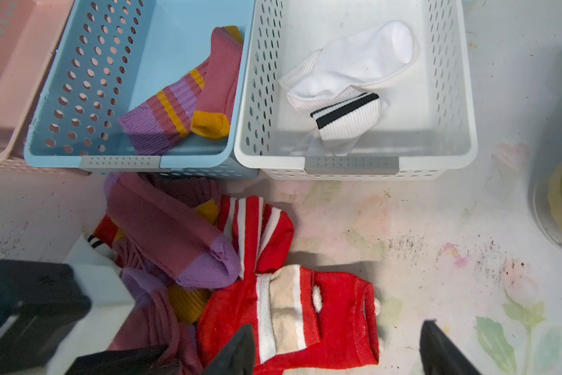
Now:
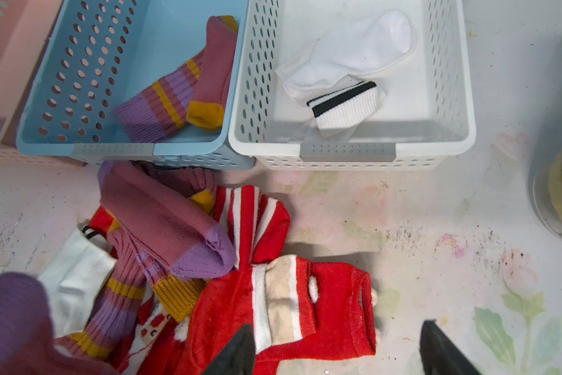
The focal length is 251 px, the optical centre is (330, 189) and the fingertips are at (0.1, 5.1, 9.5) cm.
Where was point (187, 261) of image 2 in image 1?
[193, 271]
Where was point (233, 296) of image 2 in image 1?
[238, 305]
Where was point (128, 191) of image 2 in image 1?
[133, 202]
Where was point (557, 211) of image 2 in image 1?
[557, 222]
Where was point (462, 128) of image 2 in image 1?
[463, 141]
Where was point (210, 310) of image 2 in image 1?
[216, 320]
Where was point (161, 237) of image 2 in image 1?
[167, 247]
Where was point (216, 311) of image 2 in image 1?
[222, 320]
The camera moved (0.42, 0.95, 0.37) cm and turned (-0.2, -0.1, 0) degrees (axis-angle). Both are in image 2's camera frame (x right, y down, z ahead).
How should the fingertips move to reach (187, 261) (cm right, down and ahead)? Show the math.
In image 1: (193, 271)
Lens distortion: small
Without the rotation = (193, 271) rotated by (0.2, 0.1, 0) degrees = (194, 270)
Shift in y = 270 − 261 = 9 px, too small to triangulate
Depth ≈ 23.7 cm
Right of the camera ≈ -13.5 cm
Down from the camera ≈ 6.3 cm
Offset = (right, down, depth) − fingertips = (-13.5, 6.3, 23.7) − (0.1, 5.1, 9.5) = (-13.6, 1.2, 14.2) cm
If I closed now, would that point be between the fingertips? no
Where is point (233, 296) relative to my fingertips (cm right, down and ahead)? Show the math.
In image 1: (238, 305)
Lens distortion: small
Without the rotation = (238, 305) rotated by (0.2, 0.1, 0) degrees = (239, 304)
Shift in y = 304 − 296 = 8 px, too small to triangulate
Depth ≈ 25.2 cm
Right of the camera ≈ -9.8 cm
Down from the camera ≈ 10.0 cm
Offset = (right, down, depth) − fingertips = (-9.8, 10.0, 25.2) − (0.1, 5.1, 9.5) = (-9.9, 4.9, 15.7) cm
If I closed now, would that point be between the fingertips? no
